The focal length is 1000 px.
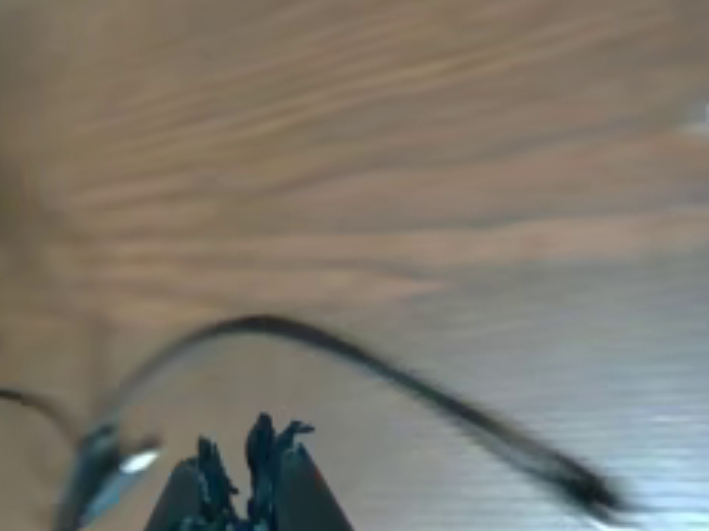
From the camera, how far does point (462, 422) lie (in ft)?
1.334

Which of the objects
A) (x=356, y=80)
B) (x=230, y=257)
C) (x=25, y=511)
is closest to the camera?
(x=356, y=80)

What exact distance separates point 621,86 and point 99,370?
0.290m

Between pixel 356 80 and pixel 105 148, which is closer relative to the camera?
pixel 356 80

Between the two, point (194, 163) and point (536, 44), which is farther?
point (194, 163)

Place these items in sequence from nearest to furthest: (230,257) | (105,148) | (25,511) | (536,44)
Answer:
1. (536,44)
2. (230,257)
3. (105,148)
4. (25,511)

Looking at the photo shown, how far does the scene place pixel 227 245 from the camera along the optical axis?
0.453 m

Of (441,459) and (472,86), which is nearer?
(472,86)

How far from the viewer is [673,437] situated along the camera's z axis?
0.368m

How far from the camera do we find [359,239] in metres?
0.419

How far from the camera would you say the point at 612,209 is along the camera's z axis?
0.368m

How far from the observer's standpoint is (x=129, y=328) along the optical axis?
1.602ft

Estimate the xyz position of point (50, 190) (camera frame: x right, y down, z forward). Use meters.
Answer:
(-0.160, -0.039, 0.506)

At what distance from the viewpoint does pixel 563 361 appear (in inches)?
15.12

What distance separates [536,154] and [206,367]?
7.33 inches

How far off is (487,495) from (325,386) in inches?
3.13

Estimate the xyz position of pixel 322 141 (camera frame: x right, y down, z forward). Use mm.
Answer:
(-14, -53, 421)

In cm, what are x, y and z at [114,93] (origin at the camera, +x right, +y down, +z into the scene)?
(-11.9, -8.5, 47.6)

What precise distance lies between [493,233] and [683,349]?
0.251 feet

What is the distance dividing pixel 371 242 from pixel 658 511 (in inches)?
5.62

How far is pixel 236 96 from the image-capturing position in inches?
17.31

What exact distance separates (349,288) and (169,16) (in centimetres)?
15.4

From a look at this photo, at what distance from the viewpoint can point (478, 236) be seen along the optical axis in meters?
0.393
